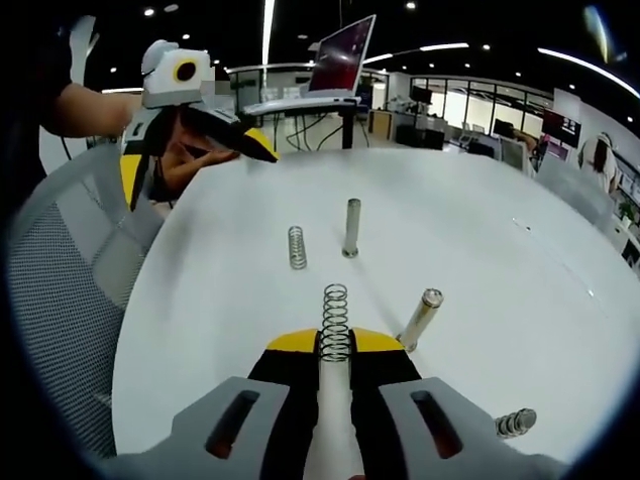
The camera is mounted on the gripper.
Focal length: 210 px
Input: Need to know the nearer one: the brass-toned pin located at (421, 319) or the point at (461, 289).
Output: the brass-toned pin located at (421, 319)
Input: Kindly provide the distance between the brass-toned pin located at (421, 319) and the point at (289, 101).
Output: 53.3 centimeters
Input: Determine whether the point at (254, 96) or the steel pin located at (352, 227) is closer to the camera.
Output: the steel pin located at (352, 227)
